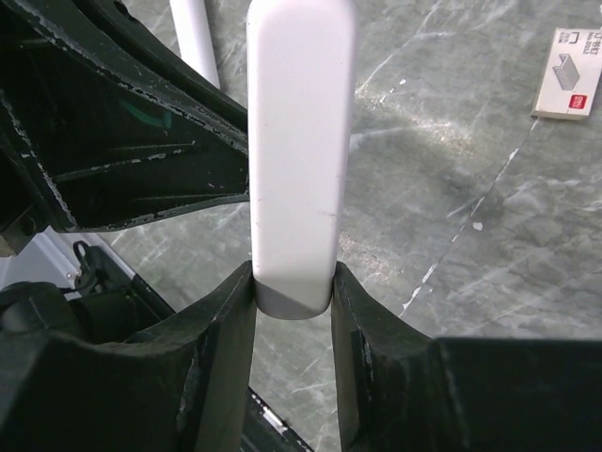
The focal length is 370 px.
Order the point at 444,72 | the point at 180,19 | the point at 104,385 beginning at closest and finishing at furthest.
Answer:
1. the point at 104,385
2. the point at 444,72
3. the point at 180,19

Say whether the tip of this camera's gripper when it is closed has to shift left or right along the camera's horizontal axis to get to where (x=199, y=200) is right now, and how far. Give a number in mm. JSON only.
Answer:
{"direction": "left", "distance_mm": 34}

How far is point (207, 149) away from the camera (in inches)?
5.00

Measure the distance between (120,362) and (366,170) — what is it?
11.24 inches

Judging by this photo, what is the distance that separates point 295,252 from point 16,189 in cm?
9.1

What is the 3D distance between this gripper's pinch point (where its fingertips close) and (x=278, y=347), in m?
0.235

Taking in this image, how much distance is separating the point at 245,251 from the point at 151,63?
0.871ft

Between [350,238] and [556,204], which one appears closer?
[556,204]

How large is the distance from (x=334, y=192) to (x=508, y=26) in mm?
245

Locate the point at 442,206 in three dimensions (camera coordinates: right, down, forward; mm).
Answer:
(104, -13, 286)

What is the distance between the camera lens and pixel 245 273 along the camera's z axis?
128 mm

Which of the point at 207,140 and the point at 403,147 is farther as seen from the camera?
the point at 403,147

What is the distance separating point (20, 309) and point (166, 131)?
311 mm

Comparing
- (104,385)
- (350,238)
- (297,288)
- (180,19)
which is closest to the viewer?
(104,385)

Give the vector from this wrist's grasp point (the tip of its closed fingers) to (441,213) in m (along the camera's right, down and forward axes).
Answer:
(0.109, -0.027, 0.138)

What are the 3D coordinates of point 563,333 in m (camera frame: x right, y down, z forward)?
(0.178, 0.076, 0.254)

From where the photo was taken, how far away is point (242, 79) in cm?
36.6

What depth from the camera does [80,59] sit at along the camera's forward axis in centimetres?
10.0

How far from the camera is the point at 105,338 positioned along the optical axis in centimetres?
38.8

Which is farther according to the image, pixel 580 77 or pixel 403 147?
pixel 403 147

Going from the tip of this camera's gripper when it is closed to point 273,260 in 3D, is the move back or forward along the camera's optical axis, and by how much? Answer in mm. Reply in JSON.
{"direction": "back", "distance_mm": 32}

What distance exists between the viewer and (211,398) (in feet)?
0.260

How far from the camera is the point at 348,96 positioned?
9.2 cm

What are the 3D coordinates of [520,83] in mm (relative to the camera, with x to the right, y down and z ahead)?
(151, -100, 260)

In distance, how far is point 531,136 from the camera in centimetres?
25.8

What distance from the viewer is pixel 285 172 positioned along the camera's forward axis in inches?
4.01

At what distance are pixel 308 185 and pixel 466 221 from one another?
0.213 m
